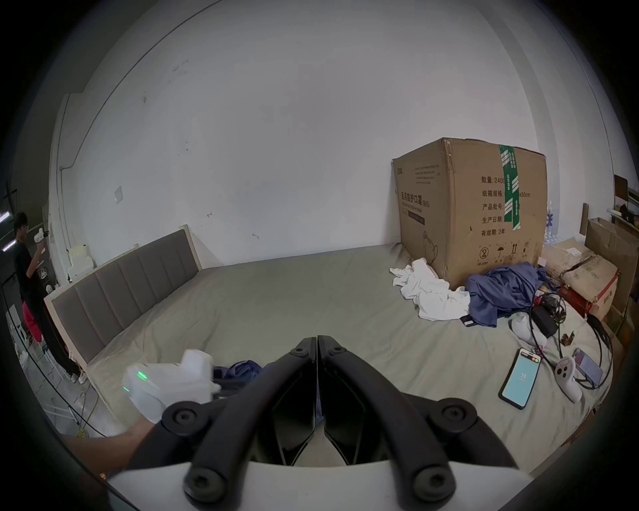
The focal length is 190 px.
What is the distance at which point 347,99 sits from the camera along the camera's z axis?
84.1 cm

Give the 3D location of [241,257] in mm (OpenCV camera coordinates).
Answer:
(-566, 14, 1292)

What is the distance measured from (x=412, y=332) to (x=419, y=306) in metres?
0.10

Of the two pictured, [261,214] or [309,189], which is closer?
[309,189]

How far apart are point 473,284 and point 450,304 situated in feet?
0.30

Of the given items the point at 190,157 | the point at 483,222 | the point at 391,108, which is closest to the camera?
the point at 483,222

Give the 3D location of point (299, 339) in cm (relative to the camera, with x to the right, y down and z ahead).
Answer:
(-5.9, 23.8, 50.5)

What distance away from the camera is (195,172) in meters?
1.10

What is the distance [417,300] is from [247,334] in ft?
1.81

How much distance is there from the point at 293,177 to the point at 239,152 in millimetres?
406

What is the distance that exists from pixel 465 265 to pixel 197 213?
1597mm

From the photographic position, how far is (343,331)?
1.666ft

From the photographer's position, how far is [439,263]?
57.6 cm

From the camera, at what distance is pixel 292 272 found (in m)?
0.96

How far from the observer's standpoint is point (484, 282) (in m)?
0.42

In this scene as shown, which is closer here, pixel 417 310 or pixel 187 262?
pixel 417 310

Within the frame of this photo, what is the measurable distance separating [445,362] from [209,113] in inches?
68.30

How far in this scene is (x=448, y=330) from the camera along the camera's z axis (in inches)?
15.96

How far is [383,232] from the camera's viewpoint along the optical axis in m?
1.11

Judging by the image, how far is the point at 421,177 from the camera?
24.09 inches

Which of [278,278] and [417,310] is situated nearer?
[417,310]

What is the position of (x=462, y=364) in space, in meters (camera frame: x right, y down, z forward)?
(0.322, 0.243, 0.299)

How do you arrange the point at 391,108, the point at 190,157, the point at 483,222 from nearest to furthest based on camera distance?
the point at 483,222 → the point at 391,108 → the point at 190,157
